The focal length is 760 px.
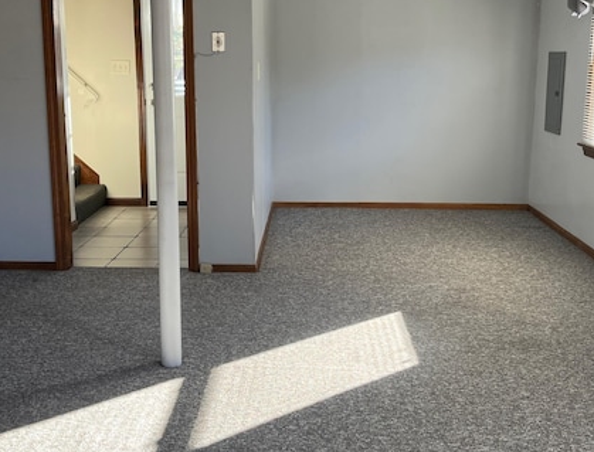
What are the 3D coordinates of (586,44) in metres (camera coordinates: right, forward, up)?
(2.03, 5.27, 1.27)

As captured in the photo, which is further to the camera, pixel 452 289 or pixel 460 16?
pixel 460 16

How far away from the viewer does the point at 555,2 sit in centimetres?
594

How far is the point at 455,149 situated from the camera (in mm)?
6593

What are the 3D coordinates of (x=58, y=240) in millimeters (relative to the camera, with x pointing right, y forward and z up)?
(-1493, 4762, -88)

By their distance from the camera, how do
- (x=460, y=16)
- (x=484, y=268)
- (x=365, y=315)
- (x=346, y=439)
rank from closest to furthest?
(x=346, y=439) → (x=365, y=315) → (x=484, y=268) → (x=460, y=16)

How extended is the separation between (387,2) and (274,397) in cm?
429

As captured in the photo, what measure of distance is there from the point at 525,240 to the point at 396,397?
293 cm

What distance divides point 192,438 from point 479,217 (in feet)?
13.8

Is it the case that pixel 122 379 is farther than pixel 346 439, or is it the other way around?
pixel 122 379

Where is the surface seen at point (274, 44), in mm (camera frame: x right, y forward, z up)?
(-194, 6467, 1555)

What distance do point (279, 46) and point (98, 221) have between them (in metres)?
2.13

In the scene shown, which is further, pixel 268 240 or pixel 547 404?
pixel 268 240

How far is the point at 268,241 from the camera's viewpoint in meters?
5.55

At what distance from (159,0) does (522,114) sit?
4280mm

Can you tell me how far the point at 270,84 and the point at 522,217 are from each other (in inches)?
94.0

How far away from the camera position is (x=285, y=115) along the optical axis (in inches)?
259

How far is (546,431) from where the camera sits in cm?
277

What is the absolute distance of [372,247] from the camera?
541 centimetres

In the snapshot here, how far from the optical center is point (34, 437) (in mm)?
2733

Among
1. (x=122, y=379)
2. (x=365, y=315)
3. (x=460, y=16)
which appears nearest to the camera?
(x=122, y=379)

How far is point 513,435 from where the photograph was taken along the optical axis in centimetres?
274

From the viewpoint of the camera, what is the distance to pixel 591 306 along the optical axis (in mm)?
4139
